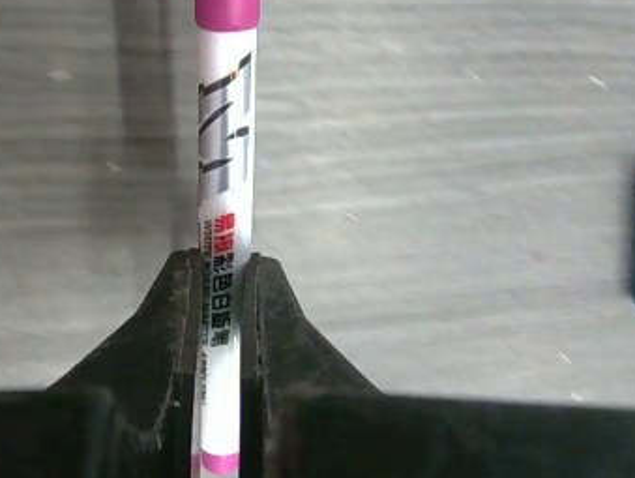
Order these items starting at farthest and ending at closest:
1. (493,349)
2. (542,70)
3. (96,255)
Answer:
(493,349) → (542,70) → (96,255)

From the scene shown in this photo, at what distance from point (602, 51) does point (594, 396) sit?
0.354 feet

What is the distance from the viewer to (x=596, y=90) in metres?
0.187

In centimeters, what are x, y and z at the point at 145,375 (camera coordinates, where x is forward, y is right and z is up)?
(8.4, -2.0, -1.6)

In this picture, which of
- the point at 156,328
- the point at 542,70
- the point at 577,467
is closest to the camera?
the point at 577,467

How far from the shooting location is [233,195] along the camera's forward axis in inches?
5.16

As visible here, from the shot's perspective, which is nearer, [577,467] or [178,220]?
[577,467]

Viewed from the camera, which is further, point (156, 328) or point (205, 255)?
point (205, 255)

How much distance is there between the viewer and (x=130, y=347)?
0.093 m

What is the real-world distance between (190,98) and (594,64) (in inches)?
3.93

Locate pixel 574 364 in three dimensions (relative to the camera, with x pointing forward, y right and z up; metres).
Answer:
(0.227, 0.074, -0.036)

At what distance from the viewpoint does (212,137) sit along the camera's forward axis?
12.6 centimetres

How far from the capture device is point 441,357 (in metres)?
0.207

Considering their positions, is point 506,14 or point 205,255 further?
point 506,14

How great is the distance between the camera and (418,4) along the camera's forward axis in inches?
6.29

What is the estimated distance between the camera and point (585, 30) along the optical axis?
0.178m

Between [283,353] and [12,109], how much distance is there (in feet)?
0.265

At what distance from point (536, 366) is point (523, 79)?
0.087 metres

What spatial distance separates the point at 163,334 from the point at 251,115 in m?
0.046

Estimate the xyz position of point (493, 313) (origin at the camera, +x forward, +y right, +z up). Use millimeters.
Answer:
(207, 47, -20)

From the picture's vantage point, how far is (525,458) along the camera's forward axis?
35 mm

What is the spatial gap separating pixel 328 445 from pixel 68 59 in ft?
0.399

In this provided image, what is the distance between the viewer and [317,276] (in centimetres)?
18.1
